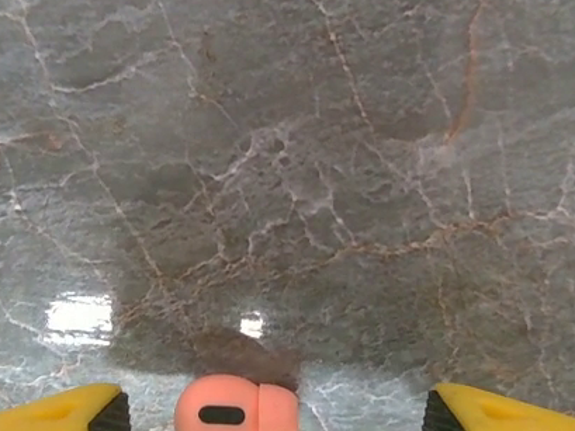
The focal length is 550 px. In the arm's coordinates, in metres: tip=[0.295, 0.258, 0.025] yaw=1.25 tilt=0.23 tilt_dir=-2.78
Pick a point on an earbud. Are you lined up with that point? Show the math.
Earbud: pixel (232, 420)
Where the gripper would land: (276, 408)
Error right in the image ≈ -0.007 m
Error up in the image ≈ -0.001 m
Image right, in the arm's axes = (cos(yaw), sin(yaw)) = (cos(1.25), sin(1.25)) = (0.315, 0.949)
Image up, in the arm's axes = (-sin(yaw), cos(yaw)) = (-0.949, 0.315)
Move = error right × image right + error up × image up = -0.007 × (0.315, 0.949) + (-0.001) × (-0.949, 0.315) = (-0.001, -0.007) m
Goal = tip + move = (0.295, 0.258) + (-0.001, -0.007) = (0.294, 0.251) m
Distance to move = √((-0.001)² + (-0.007)²) = 0.007 m
Lined up (within 0.02 m)? 0.007 < 0.02, so yes
